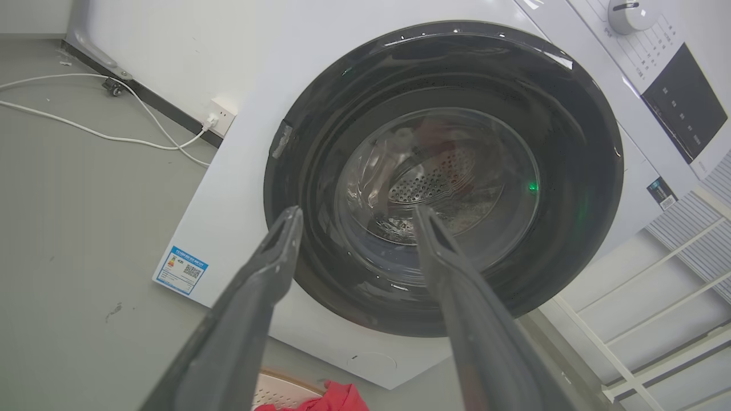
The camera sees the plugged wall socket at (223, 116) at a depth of 103.5 centimetres.
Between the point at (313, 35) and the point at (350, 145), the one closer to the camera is the point at (313, 35).
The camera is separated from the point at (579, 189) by 38.2 centimetres.
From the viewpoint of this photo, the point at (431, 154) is 43.3 centimetres away.
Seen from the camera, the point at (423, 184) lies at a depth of 46.3 centimetres.
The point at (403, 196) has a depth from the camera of 47.5 centimetres.
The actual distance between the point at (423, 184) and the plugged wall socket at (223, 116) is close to 88.6 centimetres.
